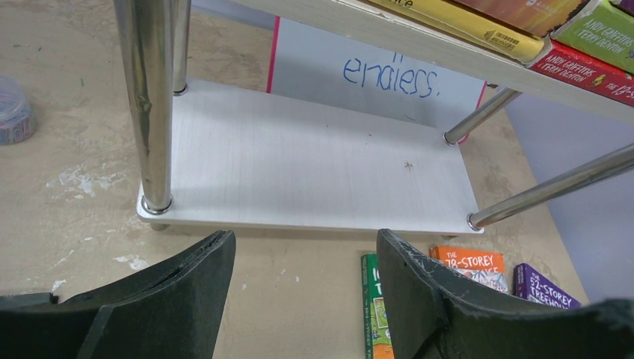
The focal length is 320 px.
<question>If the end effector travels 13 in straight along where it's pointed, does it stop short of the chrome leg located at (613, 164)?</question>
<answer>no</answer>
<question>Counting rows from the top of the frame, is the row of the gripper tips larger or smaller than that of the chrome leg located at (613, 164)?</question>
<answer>larger</answer>
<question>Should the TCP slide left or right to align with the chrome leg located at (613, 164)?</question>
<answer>right</answer>
